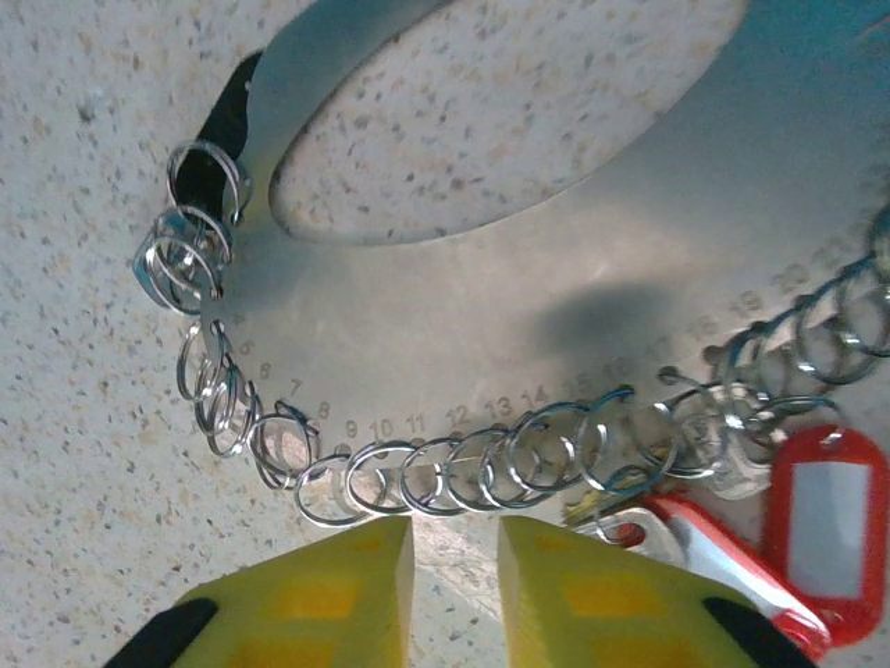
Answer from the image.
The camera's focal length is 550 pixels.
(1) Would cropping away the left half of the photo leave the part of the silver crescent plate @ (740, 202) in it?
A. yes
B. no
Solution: A
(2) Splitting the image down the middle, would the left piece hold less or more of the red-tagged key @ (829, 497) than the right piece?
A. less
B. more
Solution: A
